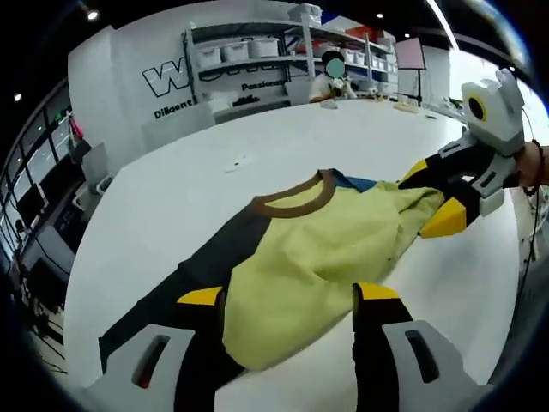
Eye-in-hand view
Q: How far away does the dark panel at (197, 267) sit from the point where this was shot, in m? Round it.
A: It's 0.19m away.
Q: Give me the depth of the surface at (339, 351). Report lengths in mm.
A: 107mm or so.
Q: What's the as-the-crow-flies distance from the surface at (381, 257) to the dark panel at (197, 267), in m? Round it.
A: Straight line: 0.20m.
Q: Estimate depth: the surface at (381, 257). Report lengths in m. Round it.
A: Approximately 0.15m.
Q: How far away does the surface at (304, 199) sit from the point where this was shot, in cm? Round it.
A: About 26cm from the camera.
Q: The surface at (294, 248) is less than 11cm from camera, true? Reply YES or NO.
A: NO
